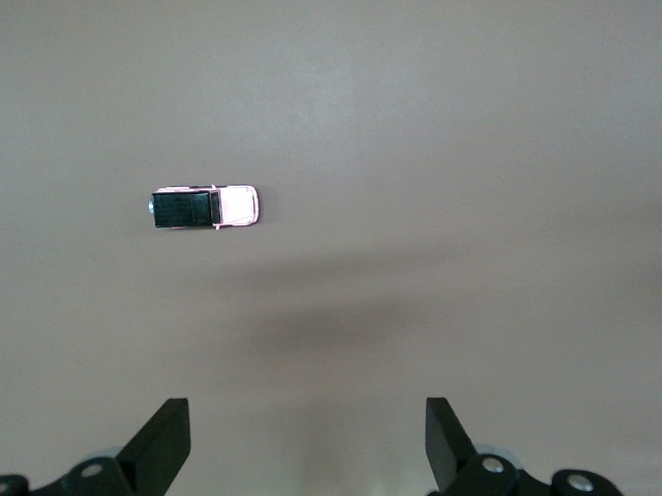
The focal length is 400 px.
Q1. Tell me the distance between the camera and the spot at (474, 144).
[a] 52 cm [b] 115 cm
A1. [a] 52 cm

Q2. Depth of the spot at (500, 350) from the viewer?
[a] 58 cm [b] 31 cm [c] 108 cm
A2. [a] 58 cm

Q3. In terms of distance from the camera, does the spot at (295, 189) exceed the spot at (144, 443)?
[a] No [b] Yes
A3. [b] Yes

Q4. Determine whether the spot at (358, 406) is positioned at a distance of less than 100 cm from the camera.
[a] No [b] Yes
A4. [b] Yes

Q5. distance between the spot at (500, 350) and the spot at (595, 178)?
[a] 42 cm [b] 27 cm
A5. [b] 27 cm

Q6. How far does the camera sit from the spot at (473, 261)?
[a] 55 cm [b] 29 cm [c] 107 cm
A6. [a] 55 cm

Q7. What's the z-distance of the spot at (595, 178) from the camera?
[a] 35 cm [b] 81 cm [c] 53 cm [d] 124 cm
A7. [c] 53 cm

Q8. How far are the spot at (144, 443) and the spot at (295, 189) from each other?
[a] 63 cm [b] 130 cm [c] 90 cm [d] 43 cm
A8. [d] 43 cm

